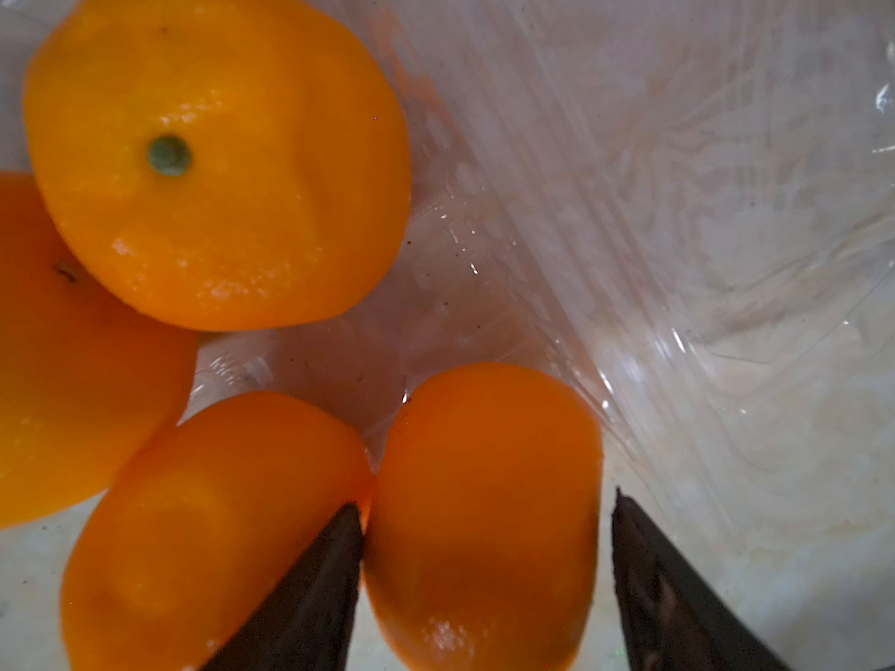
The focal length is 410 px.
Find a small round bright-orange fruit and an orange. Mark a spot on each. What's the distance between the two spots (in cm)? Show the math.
Small round bright-orange fruit: at (481, 537), depth ≈ 8.4 cm
Orange: at (216, 127), depth ≈ 7.8 cm
Offset across the image ≈ 9.1 cm
Depth offset = 8.4 − 7.8 = 0.6 cm
Total distance = √(offset across the image² + depth offset²) = √(9.1² + 0.6²) = 9.1 cm
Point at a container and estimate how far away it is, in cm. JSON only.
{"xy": [738, 142], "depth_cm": 14.5}
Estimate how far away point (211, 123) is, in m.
0.078
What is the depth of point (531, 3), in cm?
13.0
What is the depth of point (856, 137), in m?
0.148
